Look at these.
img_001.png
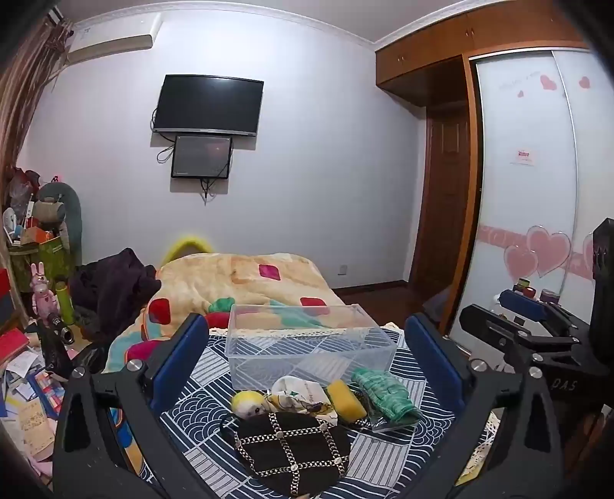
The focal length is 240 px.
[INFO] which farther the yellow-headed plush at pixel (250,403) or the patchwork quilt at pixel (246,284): patchwork quilt
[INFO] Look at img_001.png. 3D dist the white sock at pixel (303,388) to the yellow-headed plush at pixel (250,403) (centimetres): 7
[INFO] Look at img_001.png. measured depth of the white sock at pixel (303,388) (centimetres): 25
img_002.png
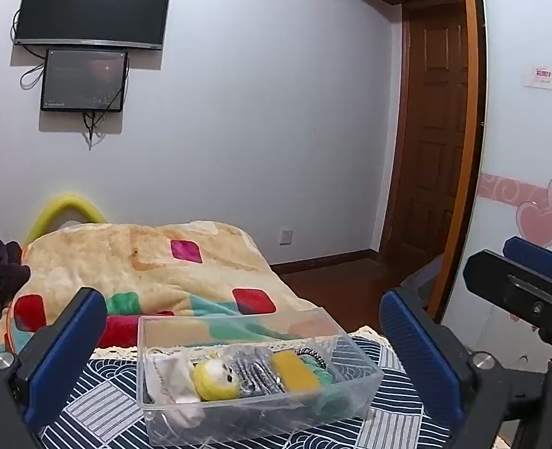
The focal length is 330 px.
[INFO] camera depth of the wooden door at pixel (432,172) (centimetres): 206
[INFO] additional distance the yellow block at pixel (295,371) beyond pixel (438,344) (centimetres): 27
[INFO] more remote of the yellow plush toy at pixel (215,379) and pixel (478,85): pixel (478,85)
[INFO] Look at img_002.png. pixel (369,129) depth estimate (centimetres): 225
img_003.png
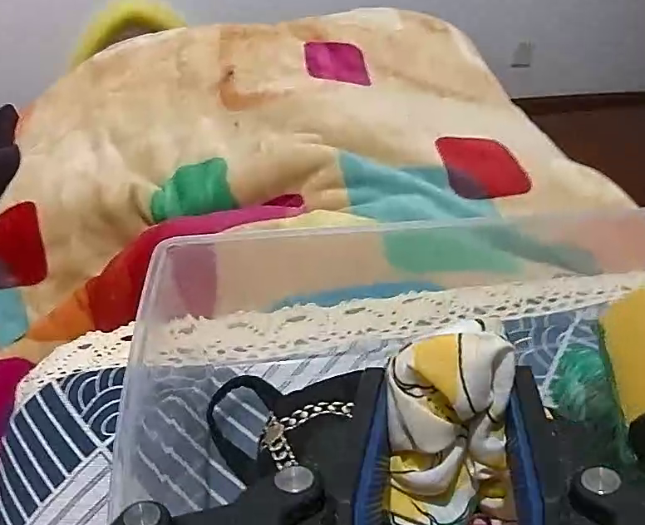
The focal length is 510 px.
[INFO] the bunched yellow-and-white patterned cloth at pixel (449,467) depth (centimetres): 11
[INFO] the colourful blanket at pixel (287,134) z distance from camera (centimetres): 52
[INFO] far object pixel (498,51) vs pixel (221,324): pixel (498,51)
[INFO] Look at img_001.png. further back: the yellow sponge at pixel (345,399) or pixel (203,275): pixel (203,275)
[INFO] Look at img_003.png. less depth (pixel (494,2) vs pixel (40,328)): pixel (40,328)
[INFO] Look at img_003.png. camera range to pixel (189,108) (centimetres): 57
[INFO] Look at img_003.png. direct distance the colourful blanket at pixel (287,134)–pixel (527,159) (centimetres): 26
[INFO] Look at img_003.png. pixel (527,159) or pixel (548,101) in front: pixel (527,159)
